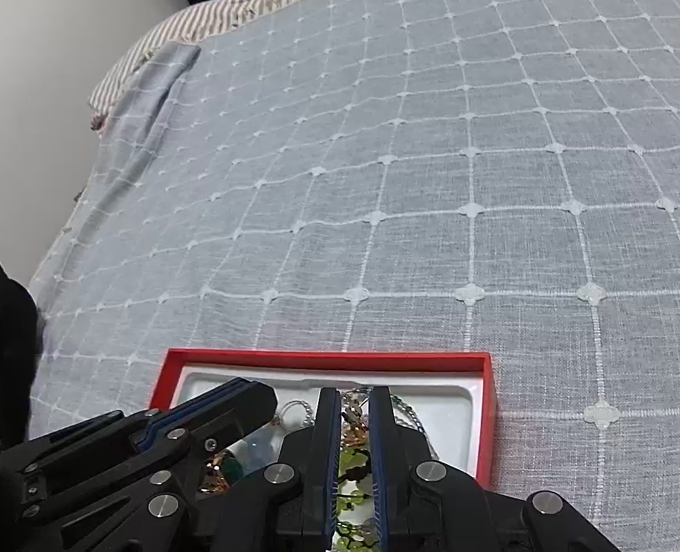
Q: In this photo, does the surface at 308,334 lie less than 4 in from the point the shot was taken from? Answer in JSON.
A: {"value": false}
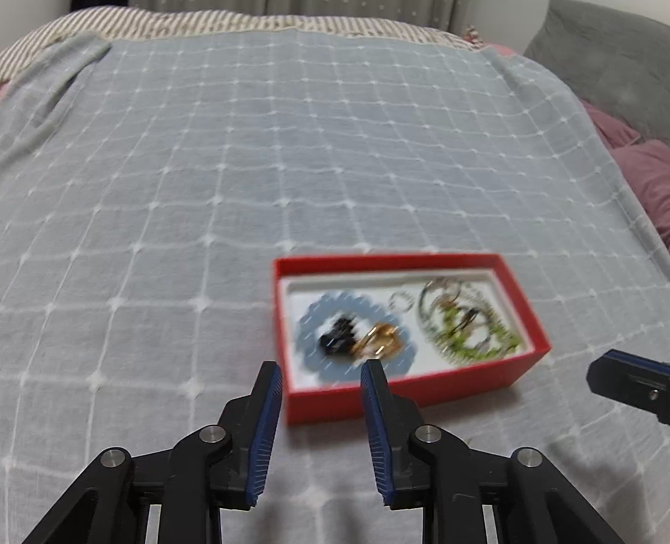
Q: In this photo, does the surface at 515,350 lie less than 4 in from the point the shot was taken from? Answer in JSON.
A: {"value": false}
